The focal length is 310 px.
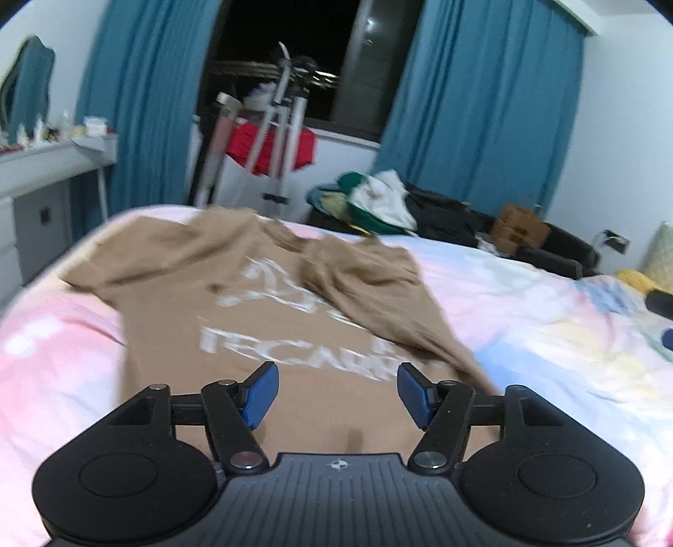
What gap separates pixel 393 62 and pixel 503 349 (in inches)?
74.07

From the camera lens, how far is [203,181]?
1031 mm

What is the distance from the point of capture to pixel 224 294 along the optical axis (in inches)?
14.13

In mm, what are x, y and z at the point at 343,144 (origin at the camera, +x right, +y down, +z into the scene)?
(24, -833, 1639)

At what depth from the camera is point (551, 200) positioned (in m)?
1.618

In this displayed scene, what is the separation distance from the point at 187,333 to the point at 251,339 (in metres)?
0.065

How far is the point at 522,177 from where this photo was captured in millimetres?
1596

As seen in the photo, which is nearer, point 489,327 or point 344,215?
point 489,327

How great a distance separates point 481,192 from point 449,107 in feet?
1.758

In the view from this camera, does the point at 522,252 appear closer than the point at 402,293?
No

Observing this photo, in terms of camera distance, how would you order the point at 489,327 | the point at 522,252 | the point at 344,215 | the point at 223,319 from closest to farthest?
the point at 223,319, the point at 489,327, the point at 522,252, the point at 344,215

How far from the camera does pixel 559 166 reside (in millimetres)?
1505

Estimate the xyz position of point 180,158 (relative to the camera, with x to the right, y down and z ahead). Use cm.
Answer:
(-94.9, -80.1, 158.3)

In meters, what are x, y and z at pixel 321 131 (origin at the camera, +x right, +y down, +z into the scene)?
(-0.098, -0.909, 1.604)

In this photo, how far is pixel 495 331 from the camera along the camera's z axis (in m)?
0.449

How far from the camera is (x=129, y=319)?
0.259m

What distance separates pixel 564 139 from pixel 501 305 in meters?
1.747

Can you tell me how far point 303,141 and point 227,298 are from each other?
1.189 meters

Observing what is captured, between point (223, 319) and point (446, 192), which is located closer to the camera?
point (223, 319)

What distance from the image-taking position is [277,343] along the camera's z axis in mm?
303

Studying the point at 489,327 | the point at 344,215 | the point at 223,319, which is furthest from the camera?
the point at 344,215

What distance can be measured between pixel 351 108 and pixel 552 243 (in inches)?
57.01

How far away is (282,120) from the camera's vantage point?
116.3cm
